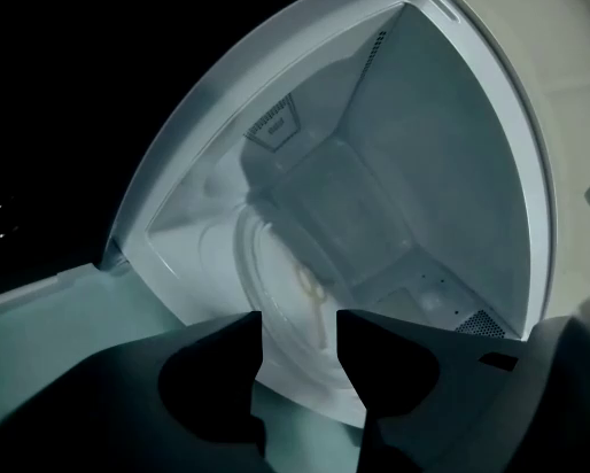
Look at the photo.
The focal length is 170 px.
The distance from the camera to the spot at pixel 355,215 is 31.2 centimeters.
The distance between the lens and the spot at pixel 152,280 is 8.6 centimeters.
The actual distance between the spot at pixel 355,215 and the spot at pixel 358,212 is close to 0.8 centimeters.
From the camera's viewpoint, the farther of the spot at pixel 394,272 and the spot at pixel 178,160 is the spot at pixel 394,272.
